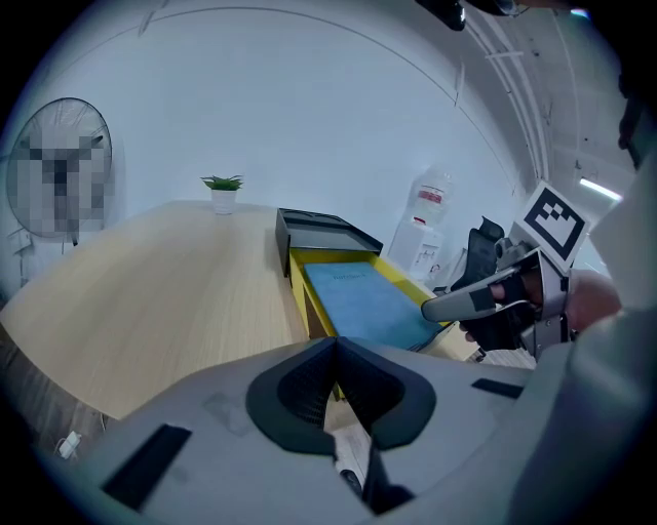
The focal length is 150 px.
i need the depth for the spot at pixel <435, 264>
Tell me briefly.
Answer: Somewhere near 127.9 centimetres.
Which is closer to the camera if you compare the spot at pixel <380, 189> and the spot at pixel <293, 269>? Tell me briefly.
Answer: The spot at pixel <293, 269>, by the look of it.
If I'm looking through this camera, how far away is the spot at pixel <463, 180>? Answer in a sentence.
Answer: It's roughly 123.4 centimetres from the lens.
what is distance of the spot at pixel <311, 233> to the camera
Answer in a sentence.
Answer: Its depth is about 34.1 centimetres.
If you stretched a string from the spot at pixel <316, 221> straight to the spot at pixel <380, 189>, how long would it be? Tell me briefly.
Answer: Looks like 85.5 centimetres.
Estimate how far from the lens the spot at pixel <316, 221> is. Answer in a sentence.
Answer: It's 39.5 centimetres away.
What is the Euclidean distance between the spot at pixel <311, 233> and the spot at pixel <435, 264>? Answer in a sentence.
Answer: My estimate is 137.8 centimetres.
